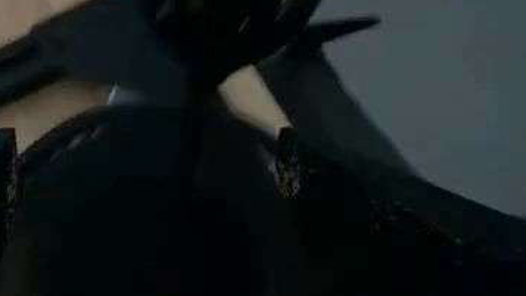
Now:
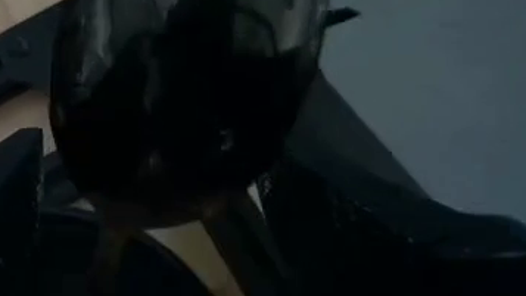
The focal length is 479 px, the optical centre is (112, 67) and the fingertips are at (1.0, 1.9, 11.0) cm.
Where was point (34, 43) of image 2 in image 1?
[73, 33]
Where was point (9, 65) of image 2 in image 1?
[47, 54]
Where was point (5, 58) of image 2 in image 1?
[43, 47]
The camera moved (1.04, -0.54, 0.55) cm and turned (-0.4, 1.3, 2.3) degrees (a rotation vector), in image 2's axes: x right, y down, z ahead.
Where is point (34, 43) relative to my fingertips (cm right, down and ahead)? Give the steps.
Same point in image 1: (73, 33)
Lens distortion: small
Without the rotation = (73, 33) rotated by (0.4, -1.3, -2.3) degrees = (61, 31)
Parallax in x = 61 - 34 = 27 px
Pixels from centre = 61 - 112 = -51 px
Depth = (focal length × move right - pixels from centre × move ahead) / parallax = (479 × 1.04 - (-51) × 0.55) / 27 = (498.16 - (-28.05)) / 27 = 526.21 / 27 = 19.5 cm
Right of the camera = (x - centre x) × depth / focal length = (34 - 112) × 19.5 / 479 = -3.2 cm
Down from the camera = (y - centre y) × depth / focal length = (43 - 67) × 19.5 / 479 = -1.0 cm
From the fingertips = (right, down, depth) - fingertips = (-3.2, -1.0, 19.5) - (1.0, 1.9, 11.0) = (-4.2, -2.9, 8.5) cm
Would closing now pinch that exact spot? no
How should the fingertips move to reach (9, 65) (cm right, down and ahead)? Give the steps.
Same point in image 1: (47, 54)
Lens distortion: small
Without the rotation = (47, 54) rotated by (0.4, -1.3, -2.3) degrees = (35, 53)
Parallax in x = 35 - 9 = 26 px
Pixels from centre = 35 - 112 = -77 px
Depth = (focal length × move right - pixels from centre × move ahead) / parallax = (479 × 1.04 - (-77) × 0.55) / 26 = (498.16 - (-42.35)) / 26 = 540.51 / 26 = 20.8 cm
Right of the camera = (x - centre x) × depth / focal length = (9 - 112) × 20.8 / 479 = -4.5 cm
Down from the camera = (y - centre y) × depth / focal length = (65 - 67) × 20.8 / 479 = -0.1 cm
From the fingertips = (right, down, depth) - fingertips = (-4.5, -0.1, 20.8) - (1.0, 1.9, 11.0) = (-5.5, -2.0, 9.8) cm
Would closing now pinch that exact spot? no
